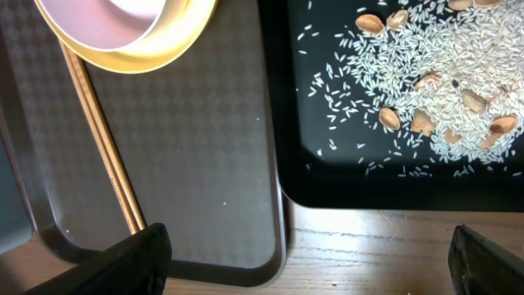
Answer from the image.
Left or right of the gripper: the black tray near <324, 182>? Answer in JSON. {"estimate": "right"}
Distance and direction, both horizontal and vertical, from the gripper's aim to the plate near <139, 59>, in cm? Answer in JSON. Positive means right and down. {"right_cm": -14.5, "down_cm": -1.8}
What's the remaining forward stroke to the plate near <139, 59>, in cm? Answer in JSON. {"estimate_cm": 20.2}
